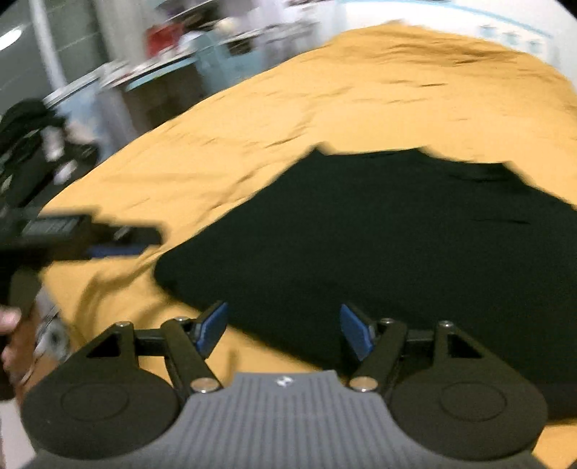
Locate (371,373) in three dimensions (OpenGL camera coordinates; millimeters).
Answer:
(22, -35, -62)

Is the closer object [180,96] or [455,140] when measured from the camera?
[455,140]

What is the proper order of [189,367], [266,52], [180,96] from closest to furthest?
[189,367], [266,52], [180,96]

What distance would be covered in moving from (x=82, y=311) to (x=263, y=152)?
0.380 m

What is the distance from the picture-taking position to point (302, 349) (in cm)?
19.1

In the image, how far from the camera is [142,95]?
204.1cm

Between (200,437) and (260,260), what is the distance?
0.682 ft

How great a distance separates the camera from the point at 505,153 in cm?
36.3

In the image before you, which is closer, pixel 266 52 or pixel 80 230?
pixel 80 230

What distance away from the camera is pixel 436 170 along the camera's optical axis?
0.337m

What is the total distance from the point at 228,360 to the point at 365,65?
1261 millimetres

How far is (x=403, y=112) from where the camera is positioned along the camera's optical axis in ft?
1.767

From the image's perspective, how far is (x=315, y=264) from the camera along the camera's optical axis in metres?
0.242

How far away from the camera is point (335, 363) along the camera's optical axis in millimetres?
178

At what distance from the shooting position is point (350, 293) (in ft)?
0.716

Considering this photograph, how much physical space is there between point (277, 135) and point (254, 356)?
0.430m

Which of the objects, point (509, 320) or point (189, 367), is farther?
point (509, 320)

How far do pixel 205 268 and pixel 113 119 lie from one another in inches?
89.20

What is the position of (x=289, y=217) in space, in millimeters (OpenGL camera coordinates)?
(4, 26, -294)

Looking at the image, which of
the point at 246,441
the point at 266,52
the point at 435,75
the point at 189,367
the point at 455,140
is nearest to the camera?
the point at 246,441

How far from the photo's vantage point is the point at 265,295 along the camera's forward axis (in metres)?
0.225

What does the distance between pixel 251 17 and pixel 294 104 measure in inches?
66.74

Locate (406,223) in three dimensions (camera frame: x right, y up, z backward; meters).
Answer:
(0.130, 0.018, -0.269)
